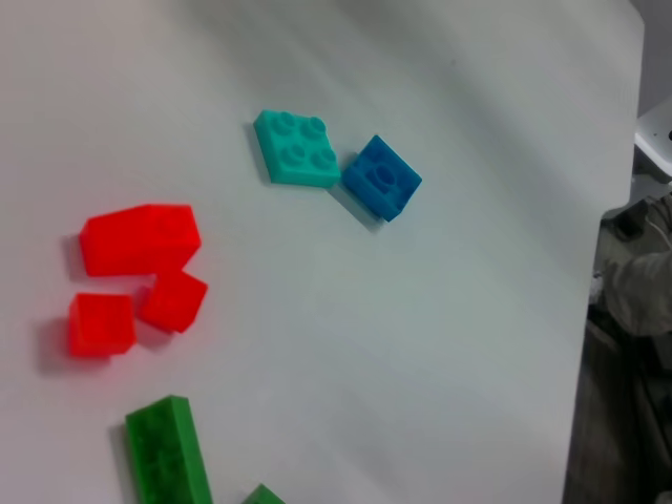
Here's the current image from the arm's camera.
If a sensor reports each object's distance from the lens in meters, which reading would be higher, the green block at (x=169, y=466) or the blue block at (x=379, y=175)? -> the blue block
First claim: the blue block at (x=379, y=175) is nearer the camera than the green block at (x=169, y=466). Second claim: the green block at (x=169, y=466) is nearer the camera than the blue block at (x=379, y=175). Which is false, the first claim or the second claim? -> the first claim
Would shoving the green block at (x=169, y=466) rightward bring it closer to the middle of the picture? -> yes
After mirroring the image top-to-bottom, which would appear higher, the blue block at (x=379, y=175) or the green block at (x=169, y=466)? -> the green block
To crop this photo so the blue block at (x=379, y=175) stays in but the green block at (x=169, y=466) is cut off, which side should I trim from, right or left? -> left
